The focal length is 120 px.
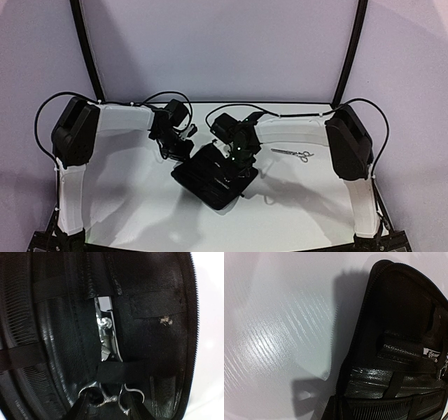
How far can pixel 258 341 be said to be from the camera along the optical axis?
0.078 m

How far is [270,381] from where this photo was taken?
0.083 metres

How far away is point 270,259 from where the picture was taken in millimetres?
71

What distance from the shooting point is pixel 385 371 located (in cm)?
9.6

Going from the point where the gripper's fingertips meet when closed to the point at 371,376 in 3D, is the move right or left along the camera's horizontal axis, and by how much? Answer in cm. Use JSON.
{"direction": "right", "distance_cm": 3.0}

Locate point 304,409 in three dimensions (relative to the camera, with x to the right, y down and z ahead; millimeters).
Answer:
(-26, 66, 93)

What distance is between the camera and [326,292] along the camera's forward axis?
83 mm

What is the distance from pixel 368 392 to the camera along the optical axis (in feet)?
0.315

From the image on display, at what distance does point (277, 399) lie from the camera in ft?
0.283

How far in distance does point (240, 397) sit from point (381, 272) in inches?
6.67

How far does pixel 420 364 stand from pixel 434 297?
0.263 feet

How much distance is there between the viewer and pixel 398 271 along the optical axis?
0.090m

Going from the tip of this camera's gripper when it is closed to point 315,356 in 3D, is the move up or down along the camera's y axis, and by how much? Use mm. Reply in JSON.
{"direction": "up", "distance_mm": 39}

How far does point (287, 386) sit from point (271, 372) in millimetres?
17

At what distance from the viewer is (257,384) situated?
81mm

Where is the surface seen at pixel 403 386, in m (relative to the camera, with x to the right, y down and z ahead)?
(0.074, 0.052, 0.104)

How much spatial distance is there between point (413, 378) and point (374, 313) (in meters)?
0.085

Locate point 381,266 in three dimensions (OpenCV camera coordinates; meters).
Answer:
(0.042, -0.060, 0.086)

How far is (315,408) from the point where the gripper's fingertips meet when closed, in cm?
2.2

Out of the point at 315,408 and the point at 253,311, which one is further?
the point at 315,408

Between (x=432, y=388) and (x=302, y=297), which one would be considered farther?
(x=432, y=388)

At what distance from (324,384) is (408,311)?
0.330ft

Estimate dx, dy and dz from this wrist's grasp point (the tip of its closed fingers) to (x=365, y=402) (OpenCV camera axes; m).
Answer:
(0.027, 0.005, 0.003)

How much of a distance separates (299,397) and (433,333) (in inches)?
6.14

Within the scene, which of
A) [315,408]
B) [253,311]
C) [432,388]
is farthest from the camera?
[432,388]

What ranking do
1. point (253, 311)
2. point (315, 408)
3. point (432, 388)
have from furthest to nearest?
point (432, 388)
point (315, 408)
point (253, 311)

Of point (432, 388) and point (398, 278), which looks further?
point (432, 388)
